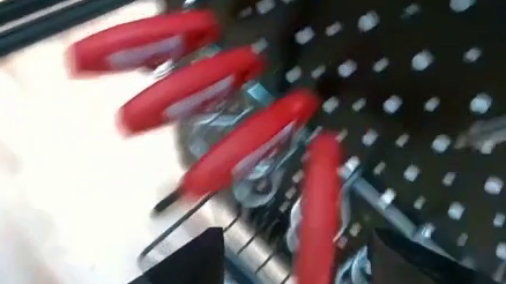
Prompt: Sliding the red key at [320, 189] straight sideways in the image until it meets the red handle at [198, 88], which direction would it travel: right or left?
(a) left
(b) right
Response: a

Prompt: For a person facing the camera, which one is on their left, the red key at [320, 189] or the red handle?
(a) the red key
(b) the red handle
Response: a

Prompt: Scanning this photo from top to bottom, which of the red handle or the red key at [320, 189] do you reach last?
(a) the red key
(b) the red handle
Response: a

